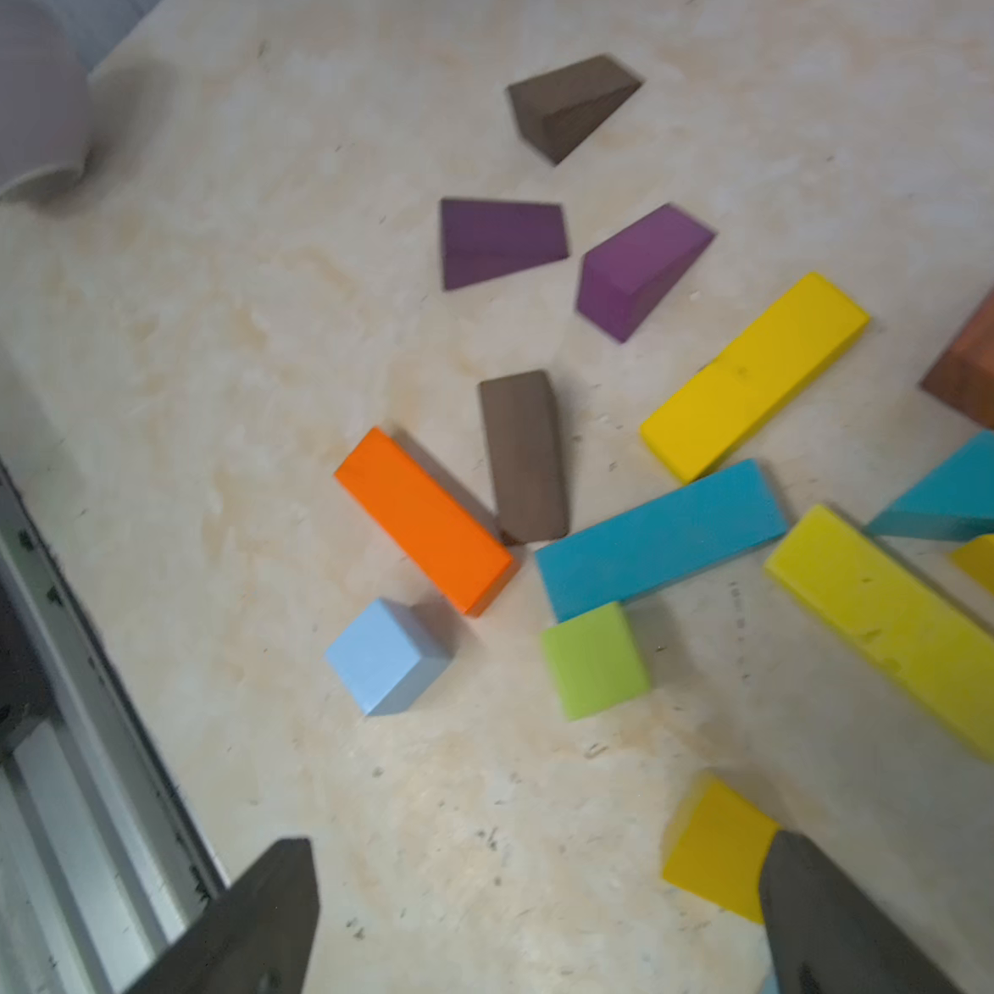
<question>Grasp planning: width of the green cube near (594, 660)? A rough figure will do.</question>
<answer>3 cm</answer>
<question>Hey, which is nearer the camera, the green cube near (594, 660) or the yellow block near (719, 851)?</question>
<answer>the yellow block</answer>
